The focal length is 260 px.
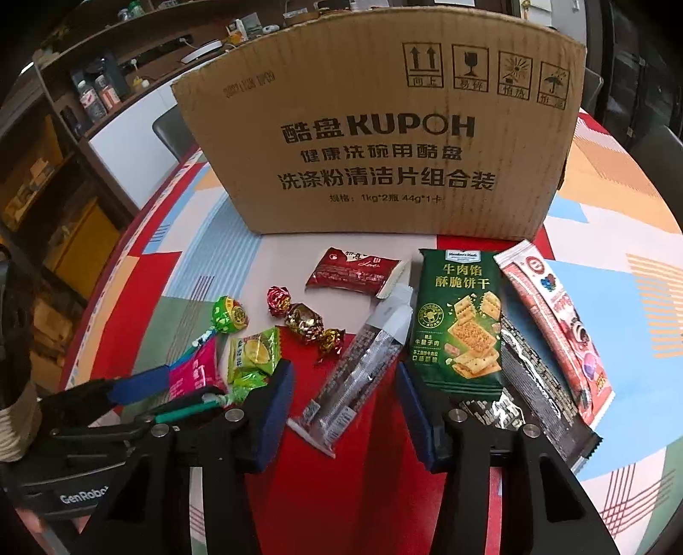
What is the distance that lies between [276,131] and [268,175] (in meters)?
0.035

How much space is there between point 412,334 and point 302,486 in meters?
0.104

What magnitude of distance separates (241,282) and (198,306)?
4.5 centimetres

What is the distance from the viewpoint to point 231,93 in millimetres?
102

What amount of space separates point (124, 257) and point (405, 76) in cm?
39.7

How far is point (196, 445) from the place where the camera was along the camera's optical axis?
0.205 ft

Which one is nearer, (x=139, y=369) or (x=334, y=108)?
(x=334, y=108)

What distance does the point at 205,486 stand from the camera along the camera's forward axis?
4.4cm

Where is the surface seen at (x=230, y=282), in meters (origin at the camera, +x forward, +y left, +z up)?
(0.202, 0.094, 0.010)

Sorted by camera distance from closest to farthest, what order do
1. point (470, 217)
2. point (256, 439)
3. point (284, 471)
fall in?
1. point (256, 439)
2. point (284, 471)
3. point (470, 217)

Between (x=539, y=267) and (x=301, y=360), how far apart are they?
0.524ft

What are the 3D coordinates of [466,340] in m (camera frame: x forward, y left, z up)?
(0.115, -0.058, -0.022)

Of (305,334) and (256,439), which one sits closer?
(256,439)

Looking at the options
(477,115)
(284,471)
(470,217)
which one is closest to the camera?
(477,115)

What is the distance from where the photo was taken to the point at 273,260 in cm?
20.2

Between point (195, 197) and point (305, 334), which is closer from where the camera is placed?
point (305, 334)

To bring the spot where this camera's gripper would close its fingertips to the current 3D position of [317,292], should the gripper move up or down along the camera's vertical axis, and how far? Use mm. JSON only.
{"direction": "up", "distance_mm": 37}

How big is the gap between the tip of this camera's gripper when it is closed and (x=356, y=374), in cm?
0.6

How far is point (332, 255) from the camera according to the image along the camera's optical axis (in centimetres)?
16.8

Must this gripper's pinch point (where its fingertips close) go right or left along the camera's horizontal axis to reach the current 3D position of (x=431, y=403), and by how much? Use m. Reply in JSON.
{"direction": "right", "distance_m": 0.029}

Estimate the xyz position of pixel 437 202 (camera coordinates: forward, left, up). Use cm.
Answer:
(14.9, -5.7, 5.7)

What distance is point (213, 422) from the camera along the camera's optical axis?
0.225 feet

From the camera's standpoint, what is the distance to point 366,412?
0.132 metres

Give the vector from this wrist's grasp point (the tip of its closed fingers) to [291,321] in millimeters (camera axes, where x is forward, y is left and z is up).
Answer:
(21, 32, 21)

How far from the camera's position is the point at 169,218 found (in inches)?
11.52

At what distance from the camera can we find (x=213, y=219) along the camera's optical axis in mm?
258

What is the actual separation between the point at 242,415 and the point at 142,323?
0.214m
